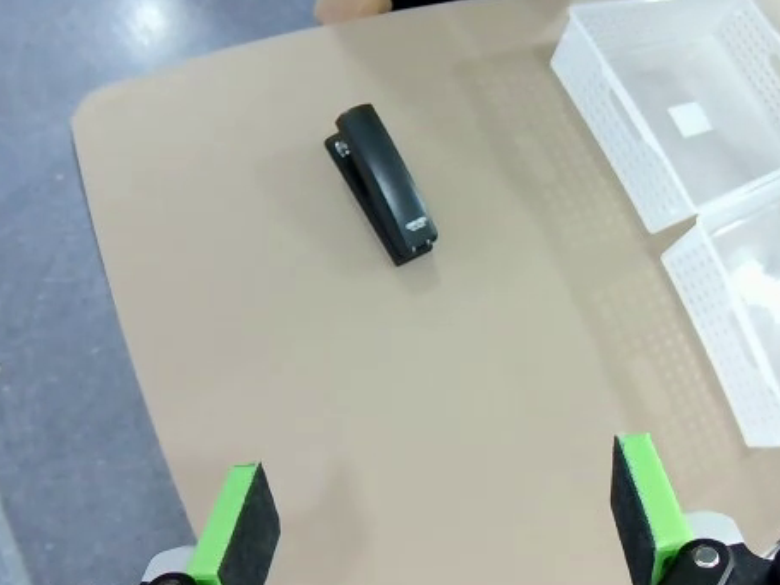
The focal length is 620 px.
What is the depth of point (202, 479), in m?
0.40
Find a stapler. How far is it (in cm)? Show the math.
Position in the image: (384, 182)
Edge pixels: (342, 115), (422, 254)
Size in pixels = sqrt((422 - 342)^2 + (254 - 115)^2) = 160 px
Actual size ≈ 11.7 cm
Distance from the camera = focal length * actual size / size in pixels = 620 * 11.7 / 160 = 45.3 cm
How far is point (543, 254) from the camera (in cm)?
49.7
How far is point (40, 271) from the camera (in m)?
1.32
